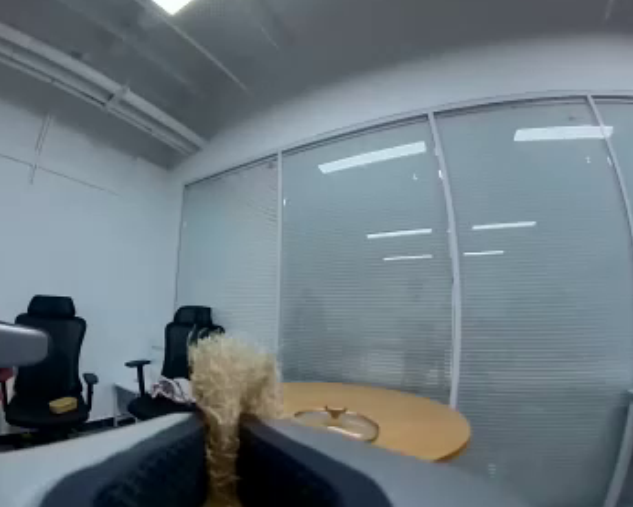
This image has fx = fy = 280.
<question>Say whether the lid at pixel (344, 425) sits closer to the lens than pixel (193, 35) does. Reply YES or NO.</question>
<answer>YES</answer>
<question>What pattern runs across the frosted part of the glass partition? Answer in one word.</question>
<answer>Stripes</answer>
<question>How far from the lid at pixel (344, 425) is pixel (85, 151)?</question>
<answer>2.78 meters</answer>
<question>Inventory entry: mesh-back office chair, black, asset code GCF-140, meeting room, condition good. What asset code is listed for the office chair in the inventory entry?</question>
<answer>The listed asset code is GCF-140.</answer>
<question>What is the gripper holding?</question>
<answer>A tan, fibrous, bristly bundle</answer>
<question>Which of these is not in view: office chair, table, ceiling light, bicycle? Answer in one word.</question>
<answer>Bicycle</answer>
